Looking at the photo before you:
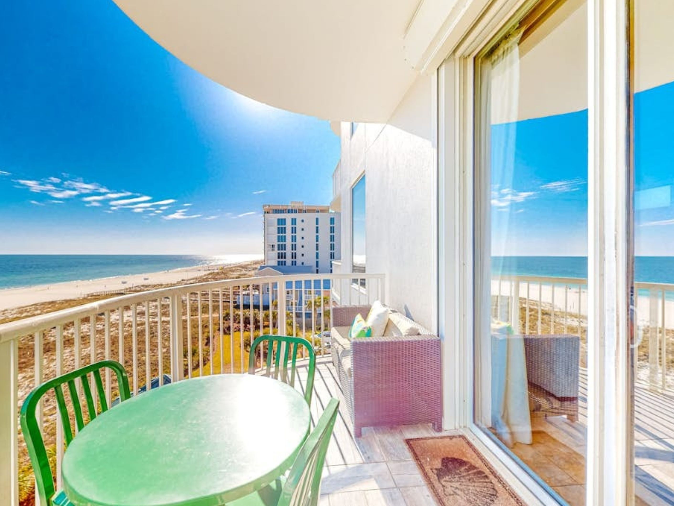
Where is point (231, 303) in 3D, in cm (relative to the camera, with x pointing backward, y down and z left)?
(-285, 46, 98)

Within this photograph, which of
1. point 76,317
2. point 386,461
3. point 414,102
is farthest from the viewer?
point 414,102

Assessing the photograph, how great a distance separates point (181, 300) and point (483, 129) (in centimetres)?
249

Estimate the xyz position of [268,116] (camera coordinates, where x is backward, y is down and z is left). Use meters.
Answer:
(-13.83, -6.07, 3.09)

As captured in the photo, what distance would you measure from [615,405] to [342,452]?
1.48 metres

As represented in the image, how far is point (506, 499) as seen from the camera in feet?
5.29

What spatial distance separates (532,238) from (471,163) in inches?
29.9

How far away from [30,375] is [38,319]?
8523 mm

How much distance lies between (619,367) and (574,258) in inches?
17.5

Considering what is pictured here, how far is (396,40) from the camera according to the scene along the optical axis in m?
2.23

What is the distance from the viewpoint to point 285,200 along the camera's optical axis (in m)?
29.8

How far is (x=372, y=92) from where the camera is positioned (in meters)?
2.98

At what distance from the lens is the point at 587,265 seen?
1303 mm

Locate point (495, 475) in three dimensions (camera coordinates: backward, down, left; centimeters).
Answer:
(-177, 121, -86)

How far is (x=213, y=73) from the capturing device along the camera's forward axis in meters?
2.59

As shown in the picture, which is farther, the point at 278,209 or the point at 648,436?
the point at 278,209

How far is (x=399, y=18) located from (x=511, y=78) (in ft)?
2.65

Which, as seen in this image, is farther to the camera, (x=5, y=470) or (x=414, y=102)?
(x=414, y=102)

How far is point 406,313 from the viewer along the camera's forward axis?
310cm

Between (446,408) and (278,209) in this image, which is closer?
(446,408)

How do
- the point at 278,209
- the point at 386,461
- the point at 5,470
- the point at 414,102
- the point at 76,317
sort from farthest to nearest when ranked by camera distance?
the point at 278,209 > the point at 414,102 > the point at 386,461 > the point at 76,317 > the point at 5,470

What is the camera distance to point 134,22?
205 centimetres

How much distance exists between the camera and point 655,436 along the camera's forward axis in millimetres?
1091
